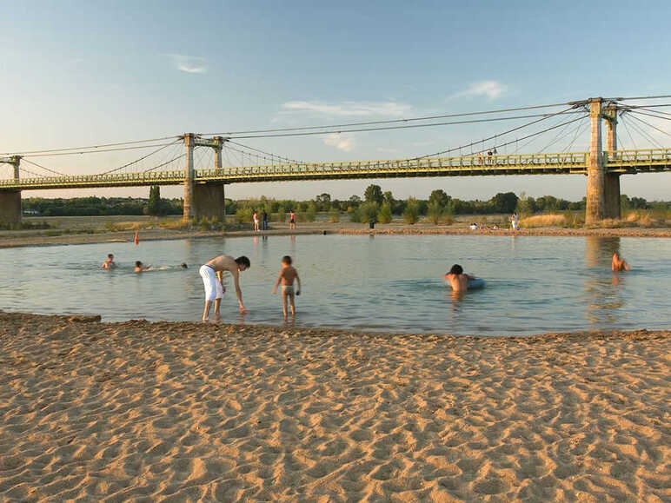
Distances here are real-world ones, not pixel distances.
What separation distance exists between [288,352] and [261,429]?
9.66 feet

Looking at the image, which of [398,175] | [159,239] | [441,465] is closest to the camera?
[441,465]

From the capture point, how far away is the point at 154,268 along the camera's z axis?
69.3 ft

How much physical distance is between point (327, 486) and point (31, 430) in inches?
115

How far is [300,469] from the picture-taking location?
4.40 m

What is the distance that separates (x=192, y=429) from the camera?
17.0 ft

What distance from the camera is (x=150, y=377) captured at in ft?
22.6

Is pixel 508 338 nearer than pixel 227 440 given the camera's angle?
No

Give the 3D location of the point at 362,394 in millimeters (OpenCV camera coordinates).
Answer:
(285, 1542, 6129)

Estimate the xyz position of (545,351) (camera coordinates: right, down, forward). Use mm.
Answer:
(2961, 1410, 8039)

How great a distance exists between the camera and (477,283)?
636 inches

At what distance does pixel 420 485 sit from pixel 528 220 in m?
53.0

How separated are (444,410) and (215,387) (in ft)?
8.45

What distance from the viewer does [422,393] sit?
6.13 metres

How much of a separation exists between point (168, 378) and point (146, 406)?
1.01 meters

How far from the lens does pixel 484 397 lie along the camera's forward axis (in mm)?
5953

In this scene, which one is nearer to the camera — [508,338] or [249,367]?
[249,367]

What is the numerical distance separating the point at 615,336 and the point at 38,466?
8.26m

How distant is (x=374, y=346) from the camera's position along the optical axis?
27.9ft

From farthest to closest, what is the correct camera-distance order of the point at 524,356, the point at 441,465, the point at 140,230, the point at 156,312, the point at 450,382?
1. the point at 140,230
2. the point at 156,312
3. the point at 524,356
4. the point at 450,382
5. the point at 441,465

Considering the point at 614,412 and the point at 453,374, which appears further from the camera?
the point at 453,374

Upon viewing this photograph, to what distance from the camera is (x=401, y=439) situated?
4.91 meters

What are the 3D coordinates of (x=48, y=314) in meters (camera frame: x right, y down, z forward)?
(-6.21, 1.35, 12.33)
